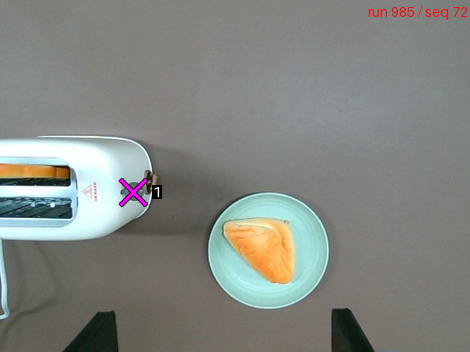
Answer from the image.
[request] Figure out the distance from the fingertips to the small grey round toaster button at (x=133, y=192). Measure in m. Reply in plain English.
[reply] Looks like 0.345 m.
